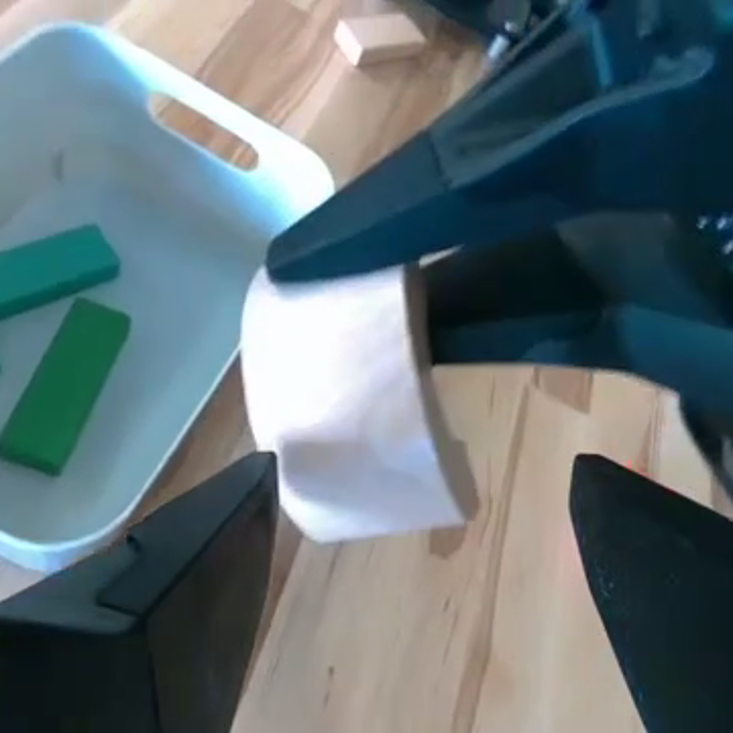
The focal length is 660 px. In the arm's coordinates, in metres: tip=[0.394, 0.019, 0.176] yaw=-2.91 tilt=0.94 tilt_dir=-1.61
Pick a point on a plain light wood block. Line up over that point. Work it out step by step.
Plain light wood block: at (377, 39)
Where the gripper would land: (240, 650)
Offset right in the picture ≈ 0.048 m
Offset up in the picture ≈ 0.400 m
Picture right, in the arm's axes = (cos(yaw), sin(yaw)) = (cos(-2.91), sin(-2.91)) = (-0.973, -0.230)
Picture up, in the arm's axes = (-sin(yaw), cos(yaw)) = (0.230, -0.973)
Move = offset right × picture right + offset up × picture up = 0.048 × (-0.973, -0.230) + 0.400 × (0.230, -0.973) = (0.045, -0.400) m
Goal = tip + move = (0.394, 0.019) + (0.045, -0.400) = (0.439, -0.381) m
Distance to move = √(0.045² + (-0.400)²) = 0.403 m
Already lined up (within 0.02 m)? 0.403 ≥ 0.02, so no
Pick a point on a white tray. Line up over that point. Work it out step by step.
White tray: at (37, 153)
Where the gripper would land: (240, 650)
Offset right in the picture ≈ -0.123 m
Offset up in the picture ≈ 0.205 m
Picture right, in the arm's axes = (cos(yaw), sin(yaw)) = (cos(-2.91), sin(-2.91)) = (-0.973, -0.230)
Picture up, in the arm's axes = (-sin(yaw), cos(yaw)) = (0.230, -0.973)
Move = offset right × picture right + offset up × picture up = -0.123 × (-0.973, -0.230) + 0.205 × (0.230, -0.973) = (0.167, -0.171) m
Goal = tip + move = (0.394, 0.019) + (0.167, -0.171) = (0.561, -0.152) m
Distance to move = √(0.167² + (-0.171)²) = 0.239 m
Already lined up (within 0.02 m)? 0.239 ≥ 0.02, so no
